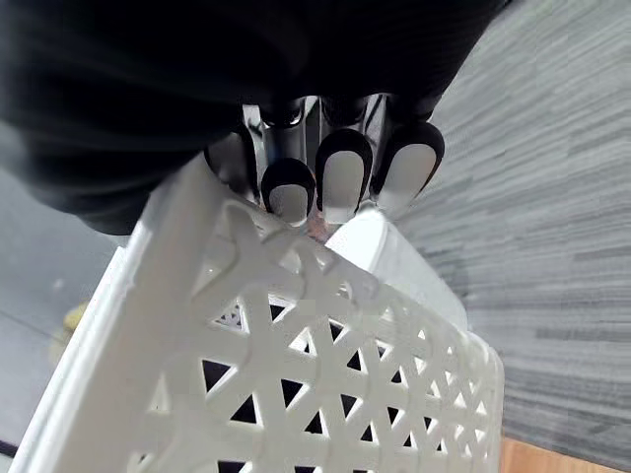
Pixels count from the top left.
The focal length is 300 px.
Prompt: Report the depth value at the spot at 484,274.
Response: Approximately 0.886m.

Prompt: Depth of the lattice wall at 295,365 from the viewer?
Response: Approximately 0.082m.

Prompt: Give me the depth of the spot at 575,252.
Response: Approximately 0.717m.

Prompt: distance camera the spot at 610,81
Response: Approximately 0.847m.

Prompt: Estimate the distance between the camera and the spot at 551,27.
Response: Approximately 1.209m.

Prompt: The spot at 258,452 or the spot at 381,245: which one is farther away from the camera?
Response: The spot at 381,245.

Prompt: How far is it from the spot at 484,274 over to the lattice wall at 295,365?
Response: Approximately 0.966m.

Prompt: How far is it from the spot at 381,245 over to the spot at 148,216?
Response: Approximately 0.733m.

